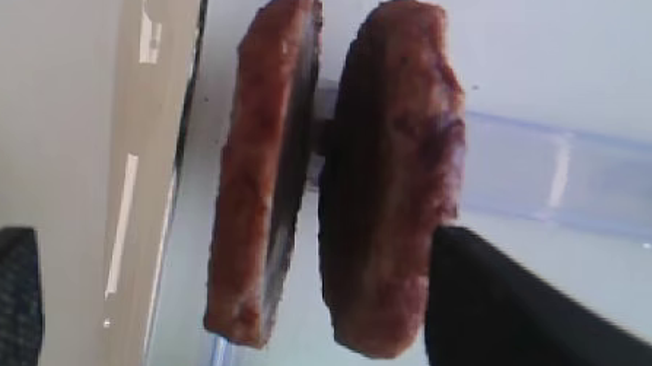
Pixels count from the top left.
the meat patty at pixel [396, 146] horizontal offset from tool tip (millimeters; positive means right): 33
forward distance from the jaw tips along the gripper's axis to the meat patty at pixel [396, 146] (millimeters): 29
